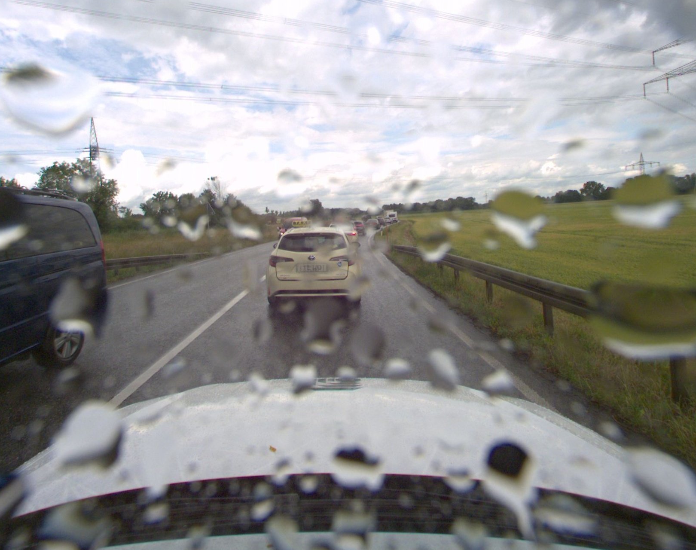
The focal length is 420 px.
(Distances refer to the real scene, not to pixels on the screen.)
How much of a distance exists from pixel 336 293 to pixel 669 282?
12198 mm

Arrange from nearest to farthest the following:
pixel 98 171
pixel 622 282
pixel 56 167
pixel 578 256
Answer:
pixel 622 282 < pixel 578 256 < pixel 56 167 < pixel 98 171

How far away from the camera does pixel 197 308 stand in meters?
7.51

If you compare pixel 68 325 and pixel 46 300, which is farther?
pixel 68 325

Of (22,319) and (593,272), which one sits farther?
(593,272)

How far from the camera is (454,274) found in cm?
956

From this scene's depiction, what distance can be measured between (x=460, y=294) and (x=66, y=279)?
6464 millimetres

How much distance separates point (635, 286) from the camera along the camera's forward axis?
497 inches

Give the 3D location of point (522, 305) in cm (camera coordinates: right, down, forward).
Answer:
(267, 43, 678)

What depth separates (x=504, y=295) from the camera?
729 centimetres

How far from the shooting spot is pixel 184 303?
8010 mm

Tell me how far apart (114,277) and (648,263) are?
1937 cm

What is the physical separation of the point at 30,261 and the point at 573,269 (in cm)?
1682

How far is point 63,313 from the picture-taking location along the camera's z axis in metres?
4.42

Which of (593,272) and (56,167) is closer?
(593,272)

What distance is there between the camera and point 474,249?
2515cm

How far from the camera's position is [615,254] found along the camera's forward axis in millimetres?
20541

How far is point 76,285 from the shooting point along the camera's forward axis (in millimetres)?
4722

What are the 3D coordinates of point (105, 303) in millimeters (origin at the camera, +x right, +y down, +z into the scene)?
(-3176, 358, 5326)

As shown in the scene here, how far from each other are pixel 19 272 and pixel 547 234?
38392 millimetres

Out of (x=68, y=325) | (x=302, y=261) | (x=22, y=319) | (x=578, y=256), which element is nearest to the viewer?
(x=22, y=319)

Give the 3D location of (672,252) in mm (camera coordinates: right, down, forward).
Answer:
(15147, -1171, 20668)

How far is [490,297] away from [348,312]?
246cm
